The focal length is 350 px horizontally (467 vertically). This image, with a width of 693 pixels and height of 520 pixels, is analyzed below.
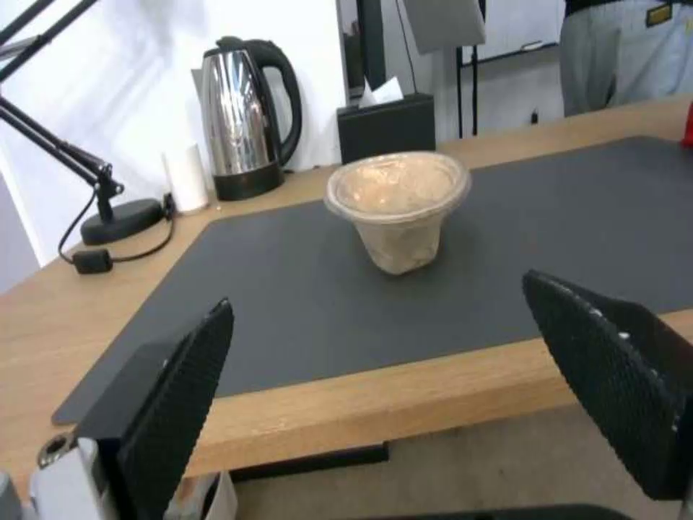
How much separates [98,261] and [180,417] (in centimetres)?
53.8

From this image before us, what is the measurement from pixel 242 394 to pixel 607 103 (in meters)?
1.27

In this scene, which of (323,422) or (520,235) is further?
(520,235)

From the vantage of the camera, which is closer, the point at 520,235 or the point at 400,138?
the point at 520,235

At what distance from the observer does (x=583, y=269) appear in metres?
0.31

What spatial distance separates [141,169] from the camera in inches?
33.42

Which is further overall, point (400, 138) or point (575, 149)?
point (400, 138)

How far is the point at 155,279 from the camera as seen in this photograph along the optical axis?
1.529 ft

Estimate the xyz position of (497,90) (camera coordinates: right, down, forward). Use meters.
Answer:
(1.249, -1.073, 2.872)

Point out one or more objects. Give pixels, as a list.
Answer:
- bowl (398, 206)

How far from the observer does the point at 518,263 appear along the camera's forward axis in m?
0.34

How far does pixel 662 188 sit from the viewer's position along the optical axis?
1.352 feet

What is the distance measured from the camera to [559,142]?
0.67 m

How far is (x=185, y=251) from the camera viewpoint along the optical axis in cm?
52.7

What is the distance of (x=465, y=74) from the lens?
283.6 centimetres

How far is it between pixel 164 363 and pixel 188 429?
0.01 meters

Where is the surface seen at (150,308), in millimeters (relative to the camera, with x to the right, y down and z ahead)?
(-221, 37, 397)

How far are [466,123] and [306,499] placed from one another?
8.483ft
